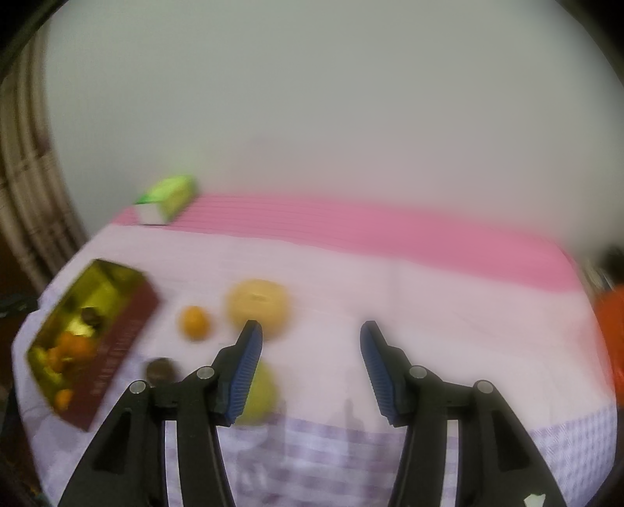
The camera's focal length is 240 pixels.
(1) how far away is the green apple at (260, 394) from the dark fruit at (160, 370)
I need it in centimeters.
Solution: 11.9 centimetres
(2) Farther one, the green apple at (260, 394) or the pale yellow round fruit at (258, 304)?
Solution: the pale yellow round fruit
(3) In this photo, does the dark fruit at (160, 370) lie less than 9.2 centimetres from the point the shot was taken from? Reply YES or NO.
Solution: NO
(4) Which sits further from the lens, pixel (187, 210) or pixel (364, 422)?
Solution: pixel (187, 210)
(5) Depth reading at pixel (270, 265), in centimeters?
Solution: 34.6 centimetres
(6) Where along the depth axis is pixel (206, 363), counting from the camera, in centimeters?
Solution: 22.9 centimetres
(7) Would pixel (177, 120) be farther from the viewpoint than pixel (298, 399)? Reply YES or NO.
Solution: YES
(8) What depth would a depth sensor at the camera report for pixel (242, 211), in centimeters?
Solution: 46.3 centimetres
